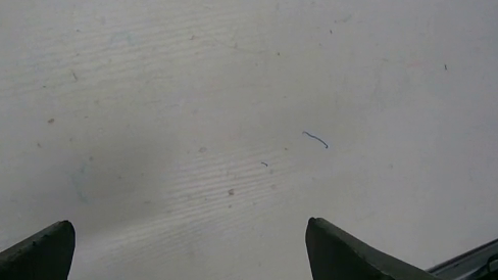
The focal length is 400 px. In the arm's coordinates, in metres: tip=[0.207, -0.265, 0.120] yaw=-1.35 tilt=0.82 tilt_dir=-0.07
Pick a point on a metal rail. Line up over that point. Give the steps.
Metal rail: pixel (451, 270)
Going straight down, the gripper lands at: (146, 188)
Offset right in the image ~ 0.265 m
Offset up in the image ~ -0.082 m
Image right, in the arm's axes = (cos(yaw), sin(yaw)) = (cos(-1.35), sin(-1.35)) = (0.219, -0.976)
Image up, in the arm's axes = (-sin(yaw), cos(yaw)) = (0.976, 0.219)
Move = offset right * image right + offset up * image up = 0.265 * (0.219, -0.976) + (-0.082) * (0.976, 0.219) = (-0.022, -0.277) m
Goal = tip + move = (0.207, -0.265) + (-0.022, -0.277) = (0.185, -0.542) m
Length of the move = sqrt((-0.022)**2 + (-0.277)**2) = 0.278 m
Lined up before moving (within 0.02 m)? 0.278 >= 0.02, so no
